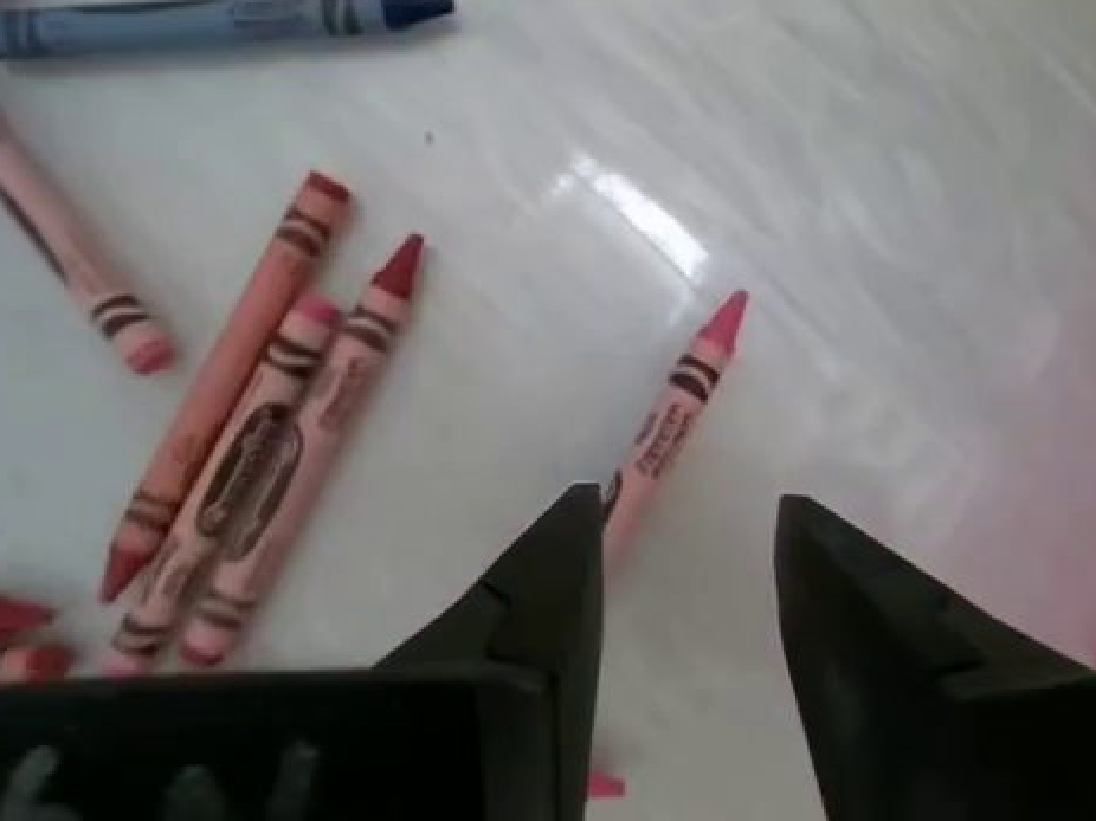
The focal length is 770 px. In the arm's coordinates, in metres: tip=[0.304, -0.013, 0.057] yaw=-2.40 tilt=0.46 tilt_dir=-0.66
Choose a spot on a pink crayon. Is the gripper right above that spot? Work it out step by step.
Pink crayon: pixel (666, 427)
Spot straight below the gripper: (692, 514)
Gap right in the picture ~ -0.004 m
Gap up in the picture ~ 0.015 m
Picture right, in the arm's axes = (cos(yaw), sin(yaw)) = (cos(-2.40), sin(-2.40)) = (-0.737, -0.675)
Picture up, in the arm's axes = (-sin(yaw), cos(yaw)) = (0.675, -0.737)
Move = gap right * picture right + gap up * picture up = -0.004 * (-0.737, -0.675) + 0.015 * (0.675, -0.737) = (0.013, -0.008) m
Target = tip + move = (0.304, -0.013) + (0.013, -0.008) = (0.317, -0.021) m
Length of the move = sqrt(0.013**2 + (-0.008)**2) = 0.015 m
Lined up (within 0.02 m)? 0.015 < 0.02, so yes
